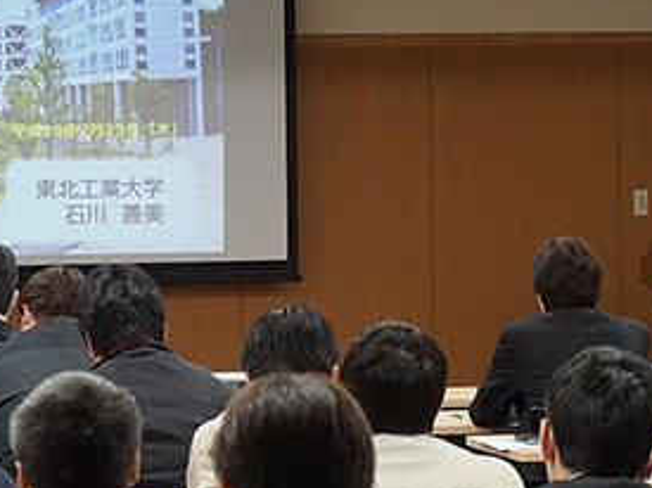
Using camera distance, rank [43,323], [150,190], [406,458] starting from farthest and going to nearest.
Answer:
[150,190] → [43,323] → [406,458]

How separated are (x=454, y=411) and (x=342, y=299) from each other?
12.2ft

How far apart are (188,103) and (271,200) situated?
0.67 m

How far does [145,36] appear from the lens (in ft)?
35.6

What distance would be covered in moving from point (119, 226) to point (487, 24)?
234 centimetres

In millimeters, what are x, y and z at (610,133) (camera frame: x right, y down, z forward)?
(1594, -618, 11627)

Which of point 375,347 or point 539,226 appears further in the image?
point 539,226

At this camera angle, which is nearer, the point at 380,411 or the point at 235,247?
the point at 380,411

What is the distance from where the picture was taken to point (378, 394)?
166 inches

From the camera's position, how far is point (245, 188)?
1095 centimetres

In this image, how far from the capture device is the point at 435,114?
451 inches

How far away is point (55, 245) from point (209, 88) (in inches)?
45.4

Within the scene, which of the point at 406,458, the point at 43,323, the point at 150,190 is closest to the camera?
the point at 406,458

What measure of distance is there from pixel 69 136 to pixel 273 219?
116cm

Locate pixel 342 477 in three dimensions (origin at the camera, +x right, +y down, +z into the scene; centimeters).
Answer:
(2, 29, 261)

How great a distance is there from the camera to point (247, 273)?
11.0 metres

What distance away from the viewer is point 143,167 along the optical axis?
10867 millimetres

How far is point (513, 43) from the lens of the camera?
37.7ft

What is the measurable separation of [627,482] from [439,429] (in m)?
3.53

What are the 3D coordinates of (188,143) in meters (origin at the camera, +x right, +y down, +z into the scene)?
(-0.72, -0.53, 10.91)

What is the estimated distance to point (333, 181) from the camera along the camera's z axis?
1133 centimetres

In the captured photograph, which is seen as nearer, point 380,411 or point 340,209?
point 380,411

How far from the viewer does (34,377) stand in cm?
603
